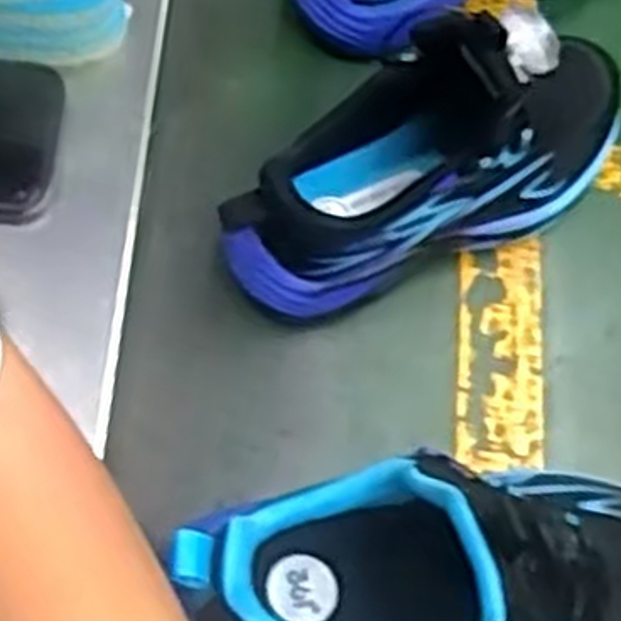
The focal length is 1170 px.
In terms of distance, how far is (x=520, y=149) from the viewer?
0.525 metres

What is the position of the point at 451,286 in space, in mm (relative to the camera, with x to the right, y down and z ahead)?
(67, -12, 569)

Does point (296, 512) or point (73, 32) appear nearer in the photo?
point (296, 512)

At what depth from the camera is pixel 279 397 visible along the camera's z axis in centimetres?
53.8

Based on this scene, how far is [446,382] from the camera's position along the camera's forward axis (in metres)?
0.552

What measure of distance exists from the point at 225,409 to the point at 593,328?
7.10 inches

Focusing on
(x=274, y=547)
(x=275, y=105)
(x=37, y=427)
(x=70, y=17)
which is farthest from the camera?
(x=275, y=105)

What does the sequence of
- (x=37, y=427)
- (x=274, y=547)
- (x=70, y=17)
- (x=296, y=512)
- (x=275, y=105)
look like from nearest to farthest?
(x=37, y=427), (x=296, y=512), (x=274, y=547), (x=70, y=17), (x=275, y=105)

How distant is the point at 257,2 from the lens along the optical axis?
60.3 cm

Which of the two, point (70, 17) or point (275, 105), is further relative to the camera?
point (275, 105)

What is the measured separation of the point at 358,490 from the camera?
434mm

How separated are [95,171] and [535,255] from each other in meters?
0.242

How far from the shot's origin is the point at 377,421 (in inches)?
21.17

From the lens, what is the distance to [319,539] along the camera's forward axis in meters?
0.478

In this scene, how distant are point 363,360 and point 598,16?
24.7 cm

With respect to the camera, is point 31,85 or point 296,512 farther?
point 31,85

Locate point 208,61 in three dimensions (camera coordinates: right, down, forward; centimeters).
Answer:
(-5.2, -12.8, 59.3)

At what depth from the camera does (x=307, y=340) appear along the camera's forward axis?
0.557 meters

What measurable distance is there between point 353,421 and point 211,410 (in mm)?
64

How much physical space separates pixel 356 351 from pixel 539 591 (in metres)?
0.183

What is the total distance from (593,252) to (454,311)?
0.079 m

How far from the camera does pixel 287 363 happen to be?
54.8 centimetres

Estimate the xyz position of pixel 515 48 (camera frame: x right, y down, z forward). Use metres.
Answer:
(0.082, -0.106, 0.474)
